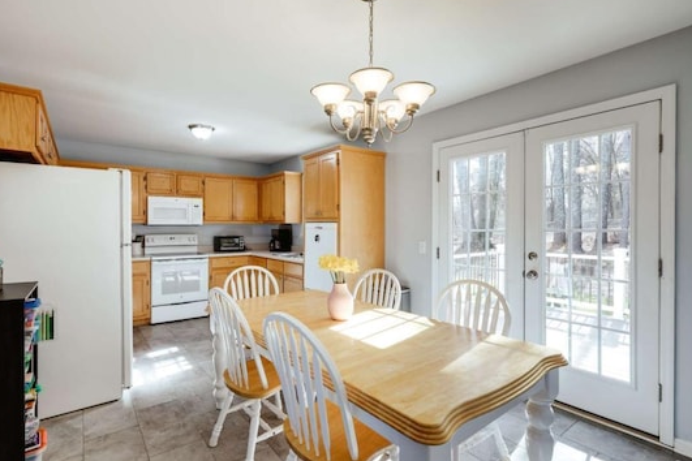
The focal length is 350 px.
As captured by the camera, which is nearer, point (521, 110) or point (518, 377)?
point (518, 377)

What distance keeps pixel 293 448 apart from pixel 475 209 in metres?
2.46

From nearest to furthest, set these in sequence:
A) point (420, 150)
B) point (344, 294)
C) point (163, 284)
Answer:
1. point (344, 294)
2. point (420, 150)
3. point (163, 284)

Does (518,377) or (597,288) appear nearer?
(518,377)

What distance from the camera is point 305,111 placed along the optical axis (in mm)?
3371

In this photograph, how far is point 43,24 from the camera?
1.84 metres

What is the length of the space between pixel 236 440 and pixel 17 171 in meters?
2.22

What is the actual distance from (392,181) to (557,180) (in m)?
1.56

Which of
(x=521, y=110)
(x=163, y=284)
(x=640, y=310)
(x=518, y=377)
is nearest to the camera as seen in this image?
(x=518, y=377)

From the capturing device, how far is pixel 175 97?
2926mm

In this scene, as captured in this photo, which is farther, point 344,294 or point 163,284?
point 163,284

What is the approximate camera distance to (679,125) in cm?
217

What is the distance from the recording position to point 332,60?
238 centimetres

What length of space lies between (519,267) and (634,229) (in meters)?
0.74

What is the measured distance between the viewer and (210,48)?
7.14ft

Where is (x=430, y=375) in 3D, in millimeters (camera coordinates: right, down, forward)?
(302, 530, 1267)

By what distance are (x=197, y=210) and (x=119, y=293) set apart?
2.59 meters

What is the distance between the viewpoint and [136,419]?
2.20m

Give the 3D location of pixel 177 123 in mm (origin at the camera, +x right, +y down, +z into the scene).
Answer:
(-1817, -1151, 3627)

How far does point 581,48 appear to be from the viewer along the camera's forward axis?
2.33m

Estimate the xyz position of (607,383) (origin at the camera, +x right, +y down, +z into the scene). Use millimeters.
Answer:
(1724, 1021, 2402)

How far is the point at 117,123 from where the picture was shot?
11.7 ft

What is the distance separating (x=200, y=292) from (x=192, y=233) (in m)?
1.02
